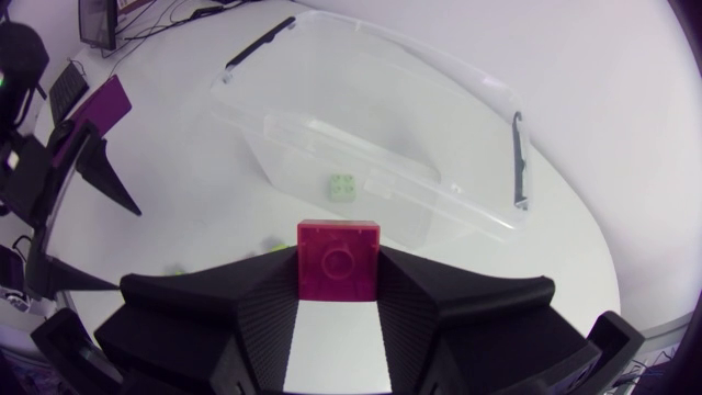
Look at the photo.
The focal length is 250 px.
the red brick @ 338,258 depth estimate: 9.2 centimeters.
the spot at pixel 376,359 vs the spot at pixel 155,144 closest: The spot at pixel 376,359.
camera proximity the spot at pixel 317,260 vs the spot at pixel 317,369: The spot at pixel 317,260.
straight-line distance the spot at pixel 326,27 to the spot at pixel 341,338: 36.9 centimeters.
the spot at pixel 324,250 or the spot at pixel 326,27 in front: The spot at pixel 324,250.
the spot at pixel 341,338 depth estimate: 25.2 centimeters.
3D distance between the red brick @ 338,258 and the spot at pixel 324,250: 0.6 centimeters.
